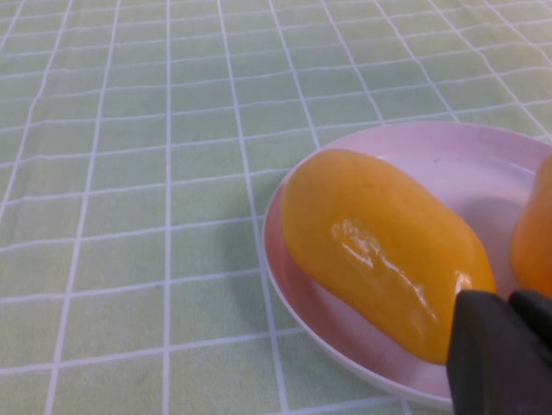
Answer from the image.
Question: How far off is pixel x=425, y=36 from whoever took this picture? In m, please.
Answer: 0.472 metres or so.

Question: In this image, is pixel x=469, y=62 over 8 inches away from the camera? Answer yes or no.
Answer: yes

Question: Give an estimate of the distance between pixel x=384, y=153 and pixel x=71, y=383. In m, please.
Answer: Around 0.212 metres.

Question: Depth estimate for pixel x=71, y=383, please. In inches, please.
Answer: Roughly 9.7 inches.

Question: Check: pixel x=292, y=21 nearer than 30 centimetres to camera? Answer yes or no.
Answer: no

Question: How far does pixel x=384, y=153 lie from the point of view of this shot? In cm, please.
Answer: It's 34.2 centimetres away.

